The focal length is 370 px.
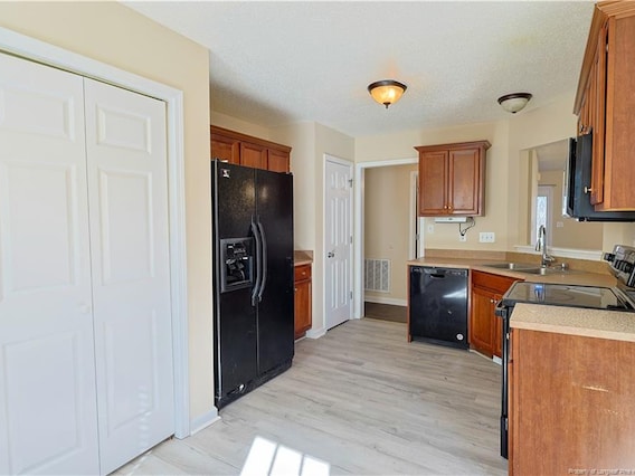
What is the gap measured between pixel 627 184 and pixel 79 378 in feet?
8.51

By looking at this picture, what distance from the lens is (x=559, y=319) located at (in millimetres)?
1655

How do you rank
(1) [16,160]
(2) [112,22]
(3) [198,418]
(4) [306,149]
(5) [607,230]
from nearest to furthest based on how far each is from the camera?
1. (1) [16,160]
2. (2) [112,22]
3. (3) [198,418]
4. (5) [607,230]
5. (4) [306,149]

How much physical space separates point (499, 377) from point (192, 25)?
343cm

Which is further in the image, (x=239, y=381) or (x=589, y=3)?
(x=239, y=381)

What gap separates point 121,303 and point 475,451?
2.16 m

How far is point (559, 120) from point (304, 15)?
8.75 ft

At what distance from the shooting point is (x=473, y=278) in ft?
11.9

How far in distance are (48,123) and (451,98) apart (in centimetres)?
300

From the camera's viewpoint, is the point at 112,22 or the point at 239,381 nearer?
the point at 112,22

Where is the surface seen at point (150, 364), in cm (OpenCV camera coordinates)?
(-95, 73, 215)

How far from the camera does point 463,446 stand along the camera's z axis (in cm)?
217

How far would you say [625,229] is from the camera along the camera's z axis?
2713 millimetres

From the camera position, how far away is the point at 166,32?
2149 millimetres

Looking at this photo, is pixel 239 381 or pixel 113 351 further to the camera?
pixel 239 381

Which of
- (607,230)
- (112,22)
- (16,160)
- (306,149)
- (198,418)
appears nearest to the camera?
(16,160)

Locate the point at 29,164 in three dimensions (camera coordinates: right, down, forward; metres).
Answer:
(-1.23, -0.31, 1.64)

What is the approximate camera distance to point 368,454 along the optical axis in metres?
2.13

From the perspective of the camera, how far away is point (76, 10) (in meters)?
1.74

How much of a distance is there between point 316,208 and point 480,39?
2.37 m

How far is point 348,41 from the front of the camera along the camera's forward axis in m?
2.27

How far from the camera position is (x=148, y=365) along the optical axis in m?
2.14

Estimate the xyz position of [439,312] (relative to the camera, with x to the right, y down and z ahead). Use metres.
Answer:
(1.29, 0.78, 3.84)
